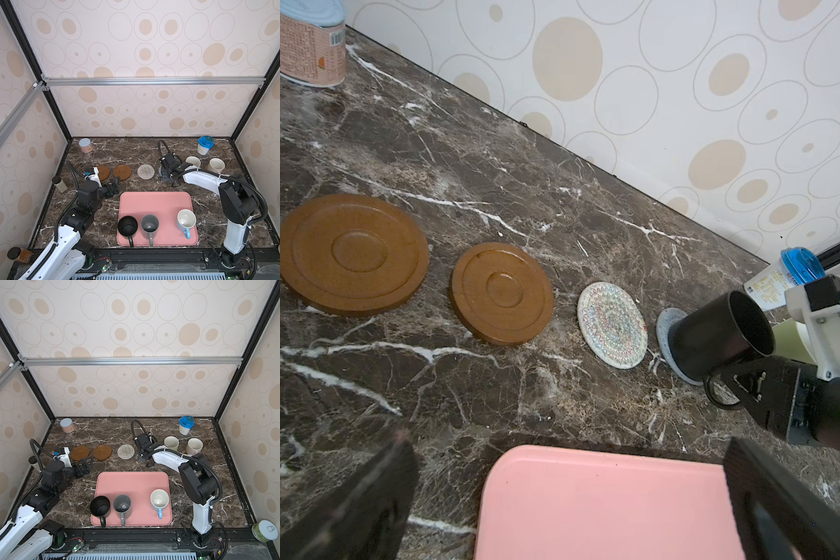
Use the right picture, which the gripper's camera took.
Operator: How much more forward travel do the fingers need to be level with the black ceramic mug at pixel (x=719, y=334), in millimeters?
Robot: 235 mm
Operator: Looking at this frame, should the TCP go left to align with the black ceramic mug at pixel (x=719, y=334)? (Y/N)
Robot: N
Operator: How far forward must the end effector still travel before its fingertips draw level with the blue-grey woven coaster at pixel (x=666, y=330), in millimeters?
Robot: 296 mm
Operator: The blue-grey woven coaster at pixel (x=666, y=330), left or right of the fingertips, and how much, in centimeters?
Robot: Right by 13.3 cm
